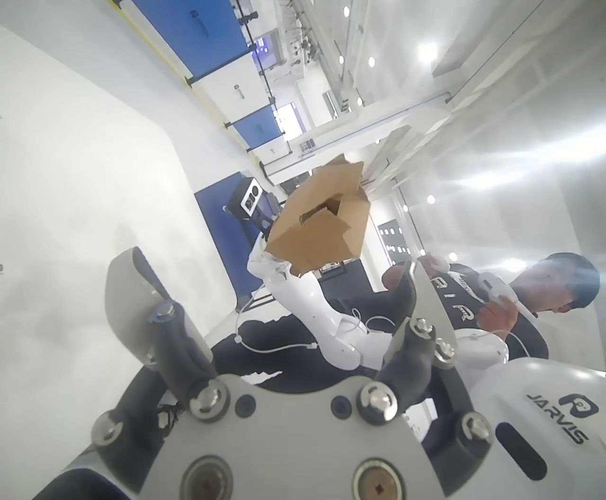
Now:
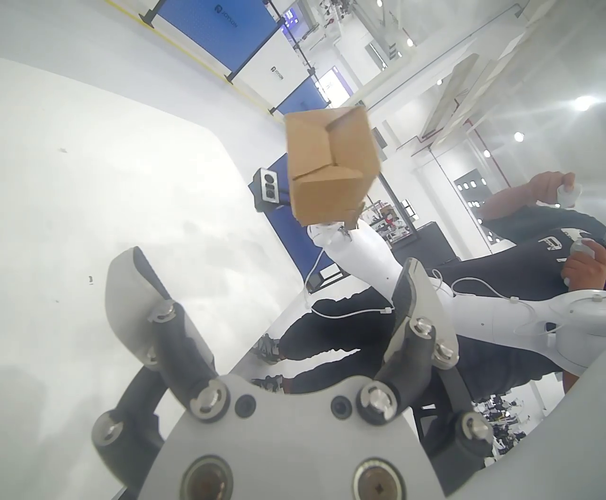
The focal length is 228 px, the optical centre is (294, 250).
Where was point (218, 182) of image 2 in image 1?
[163, 188]
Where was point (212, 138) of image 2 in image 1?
[165, 141]
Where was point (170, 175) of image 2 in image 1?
[112, 172]
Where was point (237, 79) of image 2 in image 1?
[198, 85]
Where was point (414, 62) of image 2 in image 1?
[360, 119]
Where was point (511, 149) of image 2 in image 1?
[423, 208]
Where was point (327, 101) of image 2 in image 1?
[282, 131]
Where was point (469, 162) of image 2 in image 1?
[391, 212]
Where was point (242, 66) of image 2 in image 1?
[205, 74]
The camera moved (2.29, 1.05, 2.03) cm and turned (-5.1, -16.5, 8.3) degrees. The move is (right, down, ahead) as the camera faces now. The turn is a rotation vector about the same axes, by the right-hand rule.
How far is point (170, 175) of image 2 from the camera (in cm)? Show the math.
Same point in image 1: (112, 172)
Lens distortion: too large to triangulate
Estimated depth ≈ 47.4 cm
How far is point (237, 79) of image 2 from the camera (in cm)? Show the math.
Same point in image 1: (198, 85)
Lens distortion: too large to triangulate
Estimated depth ≈ 354.4 cm
